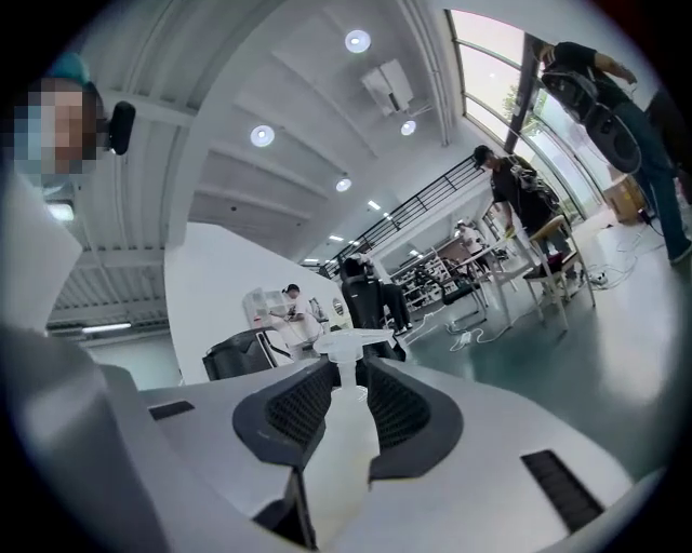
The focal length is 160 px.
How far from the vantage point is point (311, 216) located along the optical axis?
7.553 m

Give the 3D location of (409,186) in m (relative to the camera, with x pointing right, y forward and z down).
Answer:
(2.310, 5.540, -3.453)

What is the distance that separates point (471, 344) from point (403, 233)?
4799mm

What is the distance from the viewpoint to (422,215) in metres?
5.143

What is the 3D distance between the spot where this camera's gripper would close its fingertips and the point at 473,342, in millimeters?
1857

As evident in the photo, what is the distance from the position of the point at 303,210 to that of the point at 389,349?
7215 millimetres

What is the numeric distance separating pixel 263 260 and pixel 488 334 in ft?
13.515

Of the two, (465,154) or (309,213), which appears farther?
(309,213)

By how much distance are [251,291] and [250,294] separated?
0.860 ft

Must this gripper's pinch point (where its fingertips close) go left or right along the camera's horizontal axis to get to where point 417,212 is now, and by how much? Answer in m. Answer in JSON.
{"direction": "right", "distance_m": 2.480}

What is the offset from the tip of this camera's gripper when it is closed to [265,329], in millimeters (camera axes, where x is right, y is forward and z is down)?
(-847, 1422, 495)

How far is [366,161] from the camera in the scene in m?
5.688

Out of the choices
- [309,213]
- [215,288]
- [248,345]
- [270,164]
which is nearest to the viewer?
[248,345]

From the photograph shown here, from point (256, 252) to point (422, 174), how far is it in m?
6.101

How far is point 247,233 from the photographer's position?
6.376 meters

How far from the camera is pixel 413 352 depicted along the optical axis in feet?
6.547

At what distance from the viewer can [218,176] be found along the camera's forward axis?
3.701 metres

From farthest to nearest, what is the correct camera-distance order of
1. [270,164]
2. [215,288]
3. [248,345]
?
[270,164], [215,288], [248,345]

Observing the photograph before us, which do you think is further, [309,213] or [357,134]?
[309,213]

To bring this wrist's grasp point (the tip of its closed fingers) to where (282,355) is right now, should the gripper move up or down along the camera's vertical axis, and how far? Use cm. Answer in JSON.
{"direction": "down", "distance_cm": 76.5}

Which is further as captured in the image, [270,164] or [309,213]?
[309,213]

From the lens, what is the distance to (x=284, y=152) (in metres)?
4.249

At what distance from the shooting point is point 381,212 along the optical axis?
6339 mm

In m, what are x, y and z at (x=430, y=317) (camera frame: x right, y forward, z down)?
(1.903, 3.485, 0.932)

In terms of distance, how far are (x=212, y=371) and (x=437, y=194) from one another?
23.208 feet

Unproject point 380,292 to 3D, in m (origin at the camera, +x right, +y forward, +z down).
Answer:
(0.257, 1.312, 0.126)

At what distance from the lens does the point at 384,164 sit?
18.564 ft
